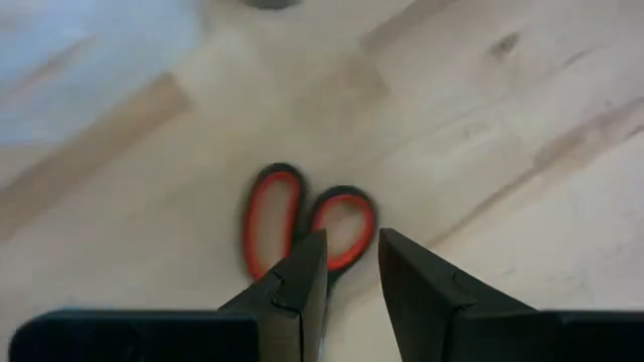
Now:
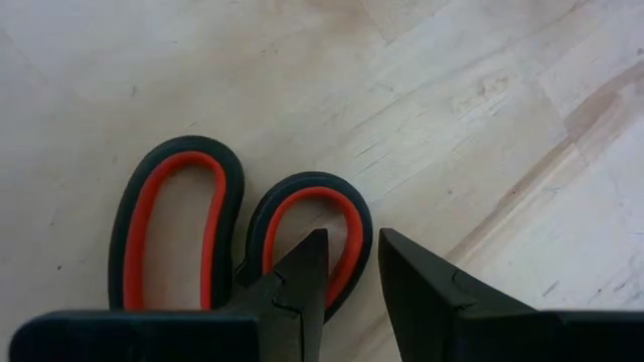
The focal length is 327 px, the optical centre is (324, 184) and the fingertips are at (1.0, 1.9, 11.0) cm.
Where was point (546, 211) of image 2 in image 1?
[511, 219]
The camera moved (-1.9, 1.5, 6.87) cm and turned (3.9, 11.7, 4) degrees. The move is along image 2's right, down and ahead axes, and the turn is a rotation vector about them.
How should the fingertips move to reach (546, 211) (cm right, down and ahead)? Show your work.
Same point in image 1: (511, 219)
Lens distortion: small
Without the rotation = (511, 219) rotated by (-3.9, -11.7, -4) degrees = (434, 228)
Parallax in x = 434 - 546 = -112 px
Pixels from centre = 434 - 324 = 110 px
Depth = (focal length * move right - pixels from centre * move ahead) / parallax = (327 * (-1.9) - 110 * 6.87) / (-112) = (-621.3 - 755.7) / (-112) = -1377 / (-112) = 12.3 cm
Right of the camera ~ 8.5 cm
Down from the camera ~ 1.0 cm
Offset = (right, down, depth) - fingertips = (8.5, 1.0, 12.3) - (1.0, 1.9, 11.0) = (7.5, -0.9, 1.3) cm
Between the fingers? no
